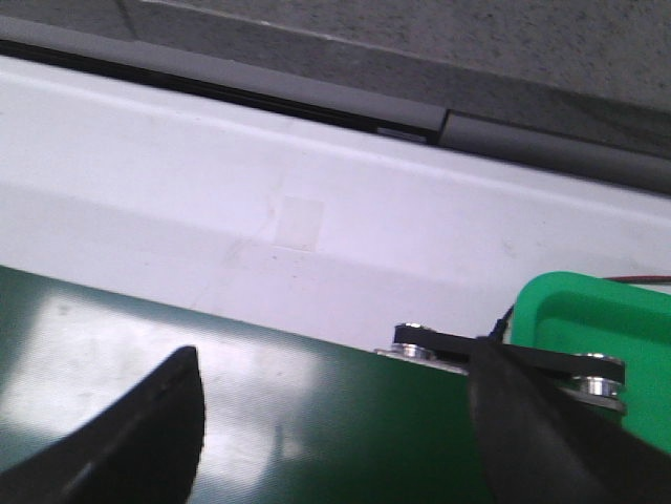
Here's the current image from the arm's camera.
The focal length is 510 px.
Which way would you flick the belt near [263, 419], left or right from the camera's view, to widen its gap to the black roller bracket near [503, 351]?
left
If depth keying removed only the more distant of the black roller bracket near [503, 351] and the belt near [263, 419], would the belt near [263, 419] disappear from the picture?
yes
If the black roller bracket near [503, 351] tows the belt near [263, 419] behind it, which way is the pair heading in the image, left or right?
right
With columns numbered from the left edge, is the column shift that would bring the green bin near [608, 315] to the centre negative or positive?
negative
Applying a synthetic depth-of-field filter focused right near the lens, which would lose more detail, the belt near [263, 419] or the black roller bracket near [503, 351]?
the belt
